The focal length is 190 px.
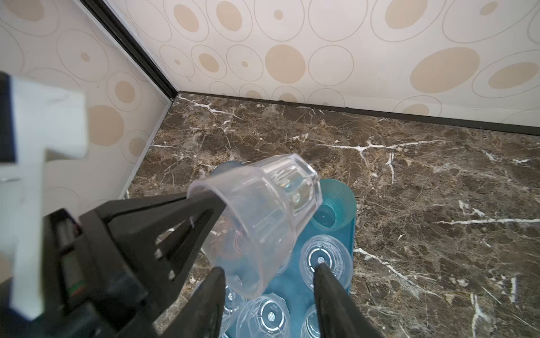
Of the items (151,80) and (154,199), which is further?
(151,80)

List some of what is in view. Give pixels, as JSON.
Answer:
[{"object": "glass", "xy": [263, 210]}]

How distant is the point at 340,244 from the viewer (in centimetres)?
31.1

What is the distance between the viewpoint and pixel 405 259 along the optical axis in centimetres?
36.3

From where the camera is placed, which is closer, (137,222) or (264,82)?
(137,222)

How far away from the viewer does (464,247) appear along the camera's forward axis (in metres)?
0.352

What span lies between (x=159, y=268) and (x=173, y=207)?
35mm

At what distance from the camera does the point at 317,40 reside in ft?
1.336

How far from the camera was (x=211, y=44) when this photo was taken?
486 millimetres

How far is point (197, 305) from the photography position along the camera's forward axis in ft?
0.222

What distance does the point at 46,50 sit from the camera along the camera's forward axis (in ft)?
1.319

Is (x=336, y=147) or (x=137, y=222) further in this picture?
(x=336, y=147)

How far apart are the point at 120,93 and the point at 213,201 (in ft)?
1.968

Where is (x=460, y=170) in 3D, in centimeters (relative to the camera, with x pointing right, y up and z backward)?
(40.5, -0.7, -40.1)

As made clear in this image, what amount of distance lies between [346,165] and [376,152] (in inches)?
3.04

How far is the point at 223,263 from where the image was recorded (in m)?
0.169

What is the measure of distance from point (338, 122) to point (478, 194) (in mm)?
313

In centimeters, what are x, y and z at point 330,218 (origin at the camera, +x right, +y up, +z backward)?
(13.1, -10.3, -41.2)
